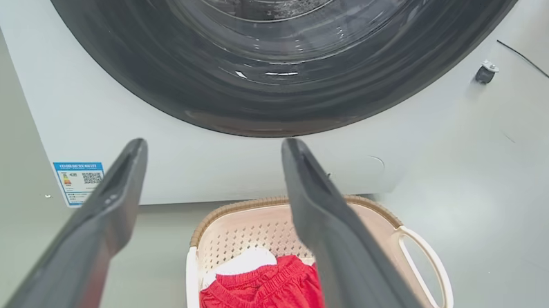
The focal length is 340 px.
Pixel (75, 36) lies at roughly 13.1in from the camera.
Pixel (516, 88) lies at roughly 54.6in from the camera.
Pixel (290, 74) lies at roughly 16.5in from the camera.
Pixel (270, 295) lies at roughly 18.6in from the camera.
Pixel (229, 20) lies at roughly 15.0in from the camera.
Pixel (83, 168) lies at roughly 18.7in from the camera.
